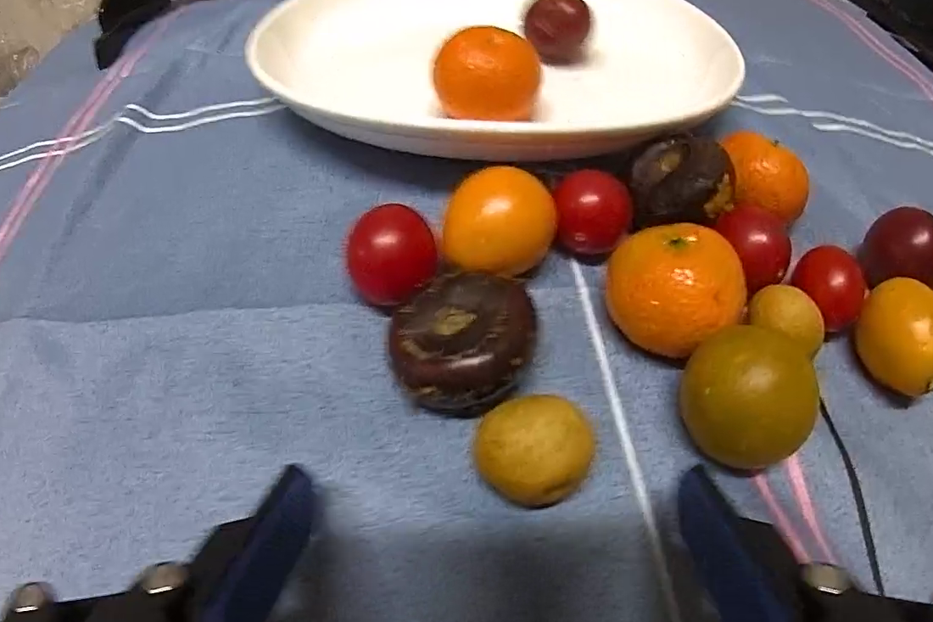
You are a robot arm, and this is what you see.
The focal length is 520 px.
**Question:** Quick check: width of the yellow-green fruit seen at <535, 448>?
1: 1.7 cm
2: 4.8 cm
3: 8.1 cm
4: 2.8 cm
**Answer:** 4

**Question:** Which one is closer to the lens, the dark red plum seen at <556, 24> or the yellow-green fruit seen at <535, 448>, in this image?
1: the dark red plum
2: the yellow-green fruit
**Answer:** 2

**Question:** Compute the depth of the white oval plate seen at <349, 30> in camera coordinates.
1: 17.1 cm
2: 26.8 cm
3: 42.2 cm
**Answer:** 2

